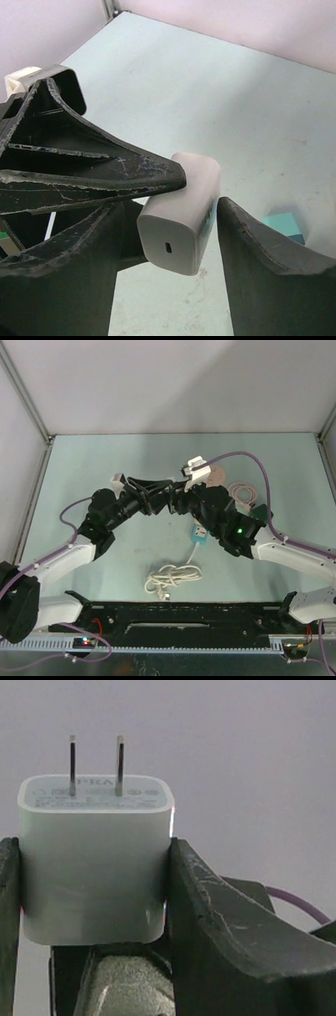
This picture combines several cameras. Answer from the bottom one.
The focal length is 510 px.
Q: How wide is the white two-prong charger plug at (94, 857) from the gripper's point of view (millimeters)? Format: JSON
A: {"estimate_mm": 40}
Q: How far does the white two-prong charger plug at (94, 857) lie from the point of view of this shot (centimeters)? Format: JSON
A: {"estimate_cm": 13.4}
